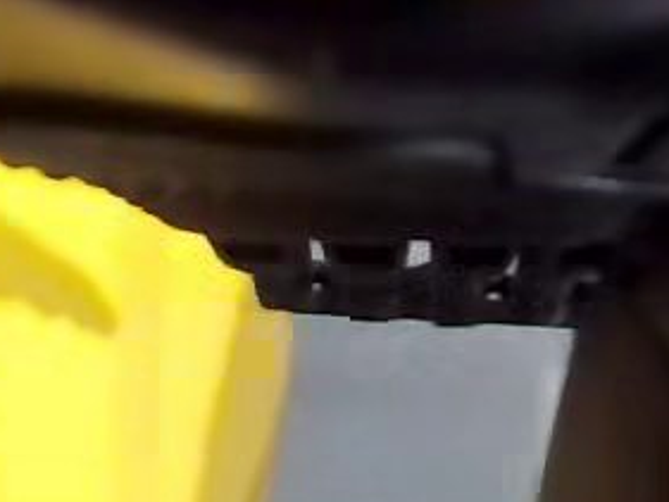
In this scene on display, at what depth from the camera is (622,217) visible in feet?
0.195

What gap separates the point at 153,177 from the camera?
6.5cm

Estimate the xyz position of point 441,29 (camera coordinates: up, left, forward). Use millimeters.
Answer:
(14, -7, 48)

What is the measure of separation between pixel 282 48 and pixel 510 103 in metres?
0.016

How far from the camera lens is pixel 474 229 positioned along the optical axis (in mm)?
67

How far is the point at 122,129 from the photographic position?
5.7 cm

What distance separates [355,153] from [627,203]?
23 mm

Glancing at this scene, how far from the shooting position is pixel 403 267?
0.099 m

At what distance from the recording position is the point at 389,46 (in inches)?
1.93

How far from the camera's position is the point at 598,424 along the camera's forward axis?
0.186 feet

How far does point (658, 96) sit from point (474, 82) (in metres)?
0.012

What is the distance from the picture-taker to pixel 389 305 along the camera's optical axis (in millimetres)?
113

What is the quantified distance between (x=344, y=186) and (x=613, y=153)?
0.022m

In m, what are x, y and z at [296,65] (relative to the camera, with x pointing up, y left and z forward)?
(0.012, 0.002, 0.051)

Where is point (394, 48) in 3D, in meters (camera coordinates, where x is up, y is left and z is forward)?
(0.013, -0.004, 0.049)

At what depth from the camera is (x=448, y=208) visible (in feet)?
0.209
